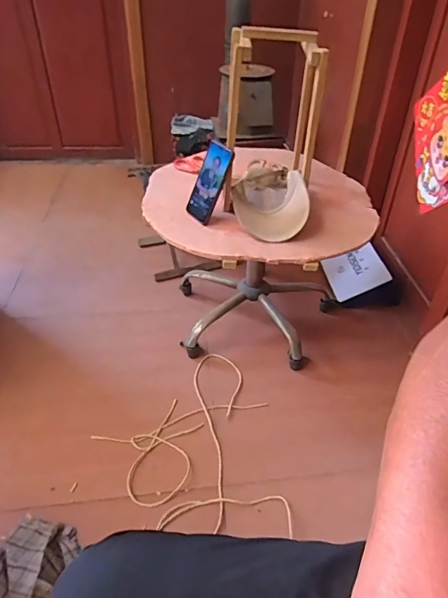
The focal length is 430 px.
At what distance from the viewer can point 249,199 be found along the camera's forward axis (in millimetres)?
987

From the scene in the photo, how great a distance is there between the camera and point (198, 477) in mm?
899

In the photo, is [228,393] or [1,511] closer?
[1,511]

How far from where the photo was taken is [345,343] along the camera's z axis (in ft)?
4.01

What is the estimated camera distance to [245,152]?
124.2 cm

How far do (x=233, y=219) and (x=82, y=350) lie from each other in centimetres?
54.3

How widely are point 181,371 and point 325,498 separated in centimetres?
46.8

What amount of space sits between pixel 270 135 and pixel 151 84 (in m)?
0.69

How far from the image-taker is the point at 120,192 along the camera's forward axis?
6.124 ft

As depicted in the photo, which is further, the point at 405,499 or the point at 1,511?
the point at 1,511

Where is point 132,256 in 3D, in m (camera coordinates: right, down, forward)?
(-0.325, -0.149, 1.570)

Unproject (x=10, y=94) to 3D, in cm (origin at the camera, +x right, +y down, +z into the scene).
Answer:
(-92.9, -88.9, 198.4)

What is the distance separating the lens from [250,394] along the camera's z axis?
3.483ft

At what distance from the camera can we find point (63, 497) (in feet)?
2.82

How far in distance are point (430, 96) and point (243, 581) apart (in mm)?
1277

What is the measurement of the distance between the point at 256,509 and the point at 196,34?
5.464 ft

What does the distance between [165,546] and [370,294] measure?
1088mm

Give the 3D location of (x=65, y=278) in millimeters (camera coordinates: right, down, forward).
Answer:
(-525, -65, 1465)

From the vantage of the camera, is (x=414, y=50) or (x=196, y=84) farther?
(x=196, y=84)

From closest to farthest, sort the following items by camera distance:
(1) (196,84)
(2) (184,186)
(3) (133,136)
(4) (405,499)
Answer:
1. (4) (405,499)
2. (2) (184,186)
3. (1) (196,84)
4. (3) (133,136)

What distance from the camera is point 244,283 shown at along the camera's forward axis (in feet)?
3.94

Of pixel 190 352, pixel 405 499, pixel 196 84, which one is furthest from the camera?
pixel 196 84

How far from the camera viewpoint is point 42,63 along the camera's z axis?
191.3cm
